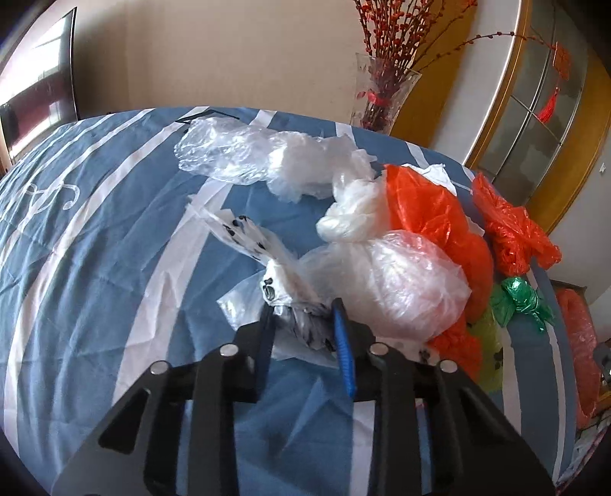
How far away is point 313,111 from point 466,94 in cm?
56.3

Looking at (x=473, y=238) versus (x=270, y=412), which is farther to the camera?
(x=473, y=238)

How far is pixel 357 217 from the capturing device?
0.14m

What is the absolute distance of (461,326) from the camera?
11.7cm

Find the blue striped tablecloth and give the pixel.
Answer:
(96, 248)

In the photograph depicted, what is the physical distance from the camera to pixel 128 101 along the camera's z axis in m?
0.61

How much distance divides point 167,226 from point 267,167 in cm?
9.0

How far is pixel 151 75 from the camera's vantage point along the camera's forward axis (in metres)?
0.55

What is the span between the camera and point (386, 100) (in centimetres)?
37.0

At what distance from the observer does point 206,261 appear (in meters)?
0.15

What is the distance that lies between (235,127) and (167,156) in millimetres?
114

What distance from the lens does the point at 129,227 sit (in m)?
0.15

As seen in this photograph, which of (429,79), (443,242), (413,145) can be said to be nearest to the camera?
(443,242)

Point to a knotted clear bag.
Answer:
(386,282)

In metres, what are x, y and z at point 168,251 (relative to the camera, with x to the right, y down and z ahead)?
(-0.094, 0.001, 0.145)

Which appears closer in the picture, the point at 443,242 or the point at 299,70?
the point at 443,242

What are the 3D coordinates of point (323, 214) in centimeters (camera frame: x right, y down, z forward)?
(1.6, -3.0, 19.5)

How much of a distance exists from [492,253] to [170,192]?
33.4cm

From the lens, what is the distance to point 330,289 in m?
0.13
